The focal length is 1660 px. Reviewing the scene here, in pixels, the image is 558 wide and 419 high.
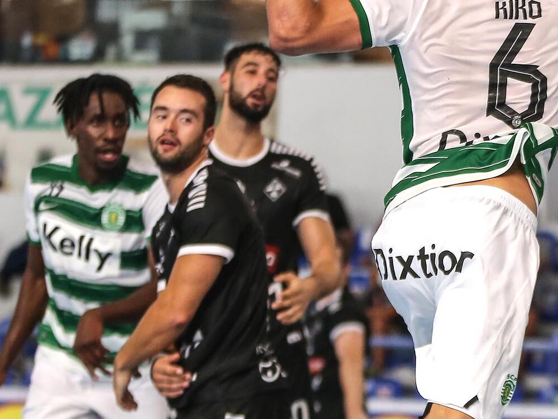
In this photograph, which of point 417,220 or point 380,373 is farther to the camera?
point 380,373

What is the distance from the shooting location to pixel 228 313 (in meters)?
5.28

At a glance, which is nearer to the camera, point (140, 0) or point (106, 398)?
point (106, 398)

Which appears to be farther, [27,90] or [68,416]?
[27,90]

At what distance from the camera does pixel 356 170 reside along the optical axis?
53.9 feet

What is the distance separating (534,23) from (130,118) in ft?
8.92

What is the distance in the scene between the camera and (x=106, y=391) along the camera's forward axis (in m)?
6.14

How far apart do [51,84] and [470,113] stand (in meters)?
13.4

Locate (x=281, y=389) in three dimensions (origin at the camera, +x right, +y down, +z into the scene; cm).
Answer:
(1, 59, 543)

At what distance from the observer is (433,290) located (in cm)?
440

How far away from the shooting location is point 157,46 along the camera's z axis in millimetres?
17077

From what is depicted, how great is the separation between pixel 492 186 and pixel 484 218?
4.0 inches

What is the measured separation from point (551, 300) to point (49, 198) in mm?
9385

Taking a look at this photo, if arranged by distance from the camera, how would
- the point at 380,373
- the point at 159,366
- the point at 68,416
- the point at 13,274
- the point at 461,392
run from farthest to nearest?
the point at 13,274 > the point at 380,373 > the point at 68,416 > the point at 159,366 > the point at 461,392

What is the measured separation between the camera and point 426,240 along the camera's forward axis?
4.37 metres

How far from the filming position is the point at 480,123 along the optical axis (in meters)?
4.46

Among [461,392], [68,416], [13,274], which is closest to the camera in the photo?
[461,392]

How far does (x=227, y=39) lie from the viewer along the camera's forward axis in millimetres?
16724

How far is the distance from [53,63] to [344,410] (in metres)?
10.2

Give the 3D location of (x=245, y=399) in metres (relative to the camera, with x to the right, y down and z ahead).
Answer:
(-0.11, 0.60, 5.28)

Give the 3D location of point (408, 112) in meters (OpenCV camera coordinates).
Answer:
(0.36, -0.27, 4.58)

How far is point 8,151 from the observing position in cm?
1764

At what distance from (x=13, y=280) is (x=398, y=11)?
12.5m
